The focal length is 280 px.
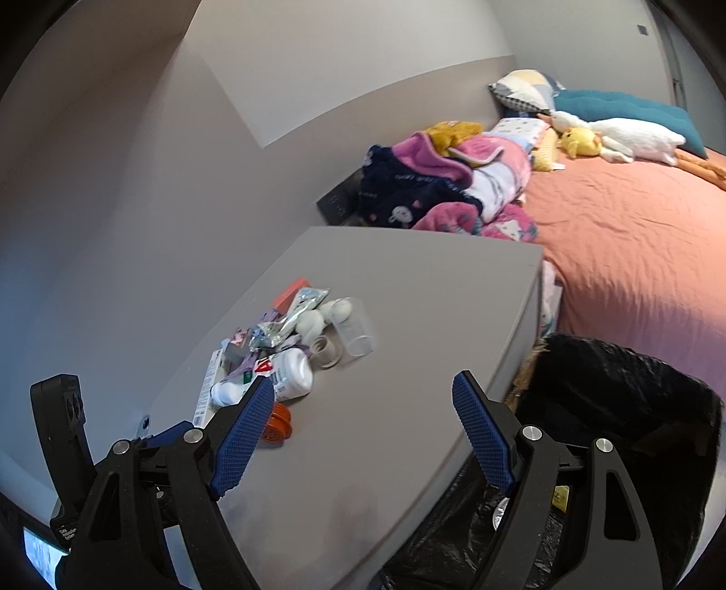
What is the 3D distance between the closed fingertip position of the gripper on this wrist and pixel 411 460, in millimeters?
122

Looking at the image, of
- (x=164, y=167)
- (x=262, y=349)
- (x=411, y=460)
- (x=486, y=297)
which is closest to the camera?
(x=411, y=460)

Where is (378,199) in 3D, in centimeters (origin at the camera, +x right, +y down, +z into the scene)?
(3.1, -23.7, 58.9)

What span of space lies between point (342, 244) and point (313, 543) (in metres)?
0.448

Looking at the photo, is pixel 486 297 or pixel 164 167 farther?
pixel 164 167

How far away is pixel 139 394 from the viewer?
0.412 m

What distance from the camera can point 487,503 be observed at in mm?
236

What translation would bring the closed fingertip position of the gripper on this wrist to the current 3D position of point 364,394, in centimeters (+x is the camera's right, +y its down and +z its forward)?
(-0.1, 5.1, 13.7)

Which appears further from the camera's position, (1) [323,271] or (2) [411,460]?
(1) [323,271]

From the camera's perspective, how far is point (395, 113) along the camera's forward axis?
2.319ft

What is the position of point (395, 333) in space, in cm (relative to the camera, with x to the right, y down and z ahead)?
(3.5, 3.0, 30.3)

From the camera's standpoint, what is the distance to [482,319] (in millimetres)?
264

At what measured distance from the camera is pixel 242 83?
1.314ft

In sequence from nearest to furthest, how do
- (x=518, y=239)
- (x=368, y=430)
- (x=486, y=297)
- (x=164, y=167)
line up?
(x=368, y=430) < (x=486, y=297) < (x=164, y=167) < (x=518, y=239)

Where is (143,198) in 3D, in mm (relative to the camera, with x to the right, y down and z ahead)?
(-392, -191, 352)

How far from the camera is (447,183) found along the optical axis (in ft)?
1.613

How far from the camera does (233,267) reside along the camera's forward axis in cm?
52.1

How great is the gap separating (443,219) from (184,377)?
0.559m

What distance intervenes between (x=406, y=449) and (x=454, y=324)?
0.133 meters

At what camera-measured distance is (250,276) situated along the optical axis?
55.1 centimetres

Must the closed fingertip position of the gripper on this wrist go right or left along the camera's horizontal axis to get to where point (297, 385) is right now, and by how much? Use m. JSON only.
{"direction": "left", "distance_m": 0.071}

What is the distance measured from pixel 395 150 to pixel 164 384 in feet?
2.295

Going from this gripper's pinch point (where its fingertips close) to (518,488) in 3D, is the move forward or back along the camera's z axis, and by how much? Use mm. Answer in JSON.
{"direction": "back", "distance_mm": 76}

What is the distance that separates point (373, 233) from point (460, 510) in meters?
0.431

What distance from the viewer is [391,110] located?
69.1cm

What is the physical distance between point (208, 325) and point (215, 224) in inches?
8.04

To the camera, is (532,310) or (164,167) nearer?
(532,310)
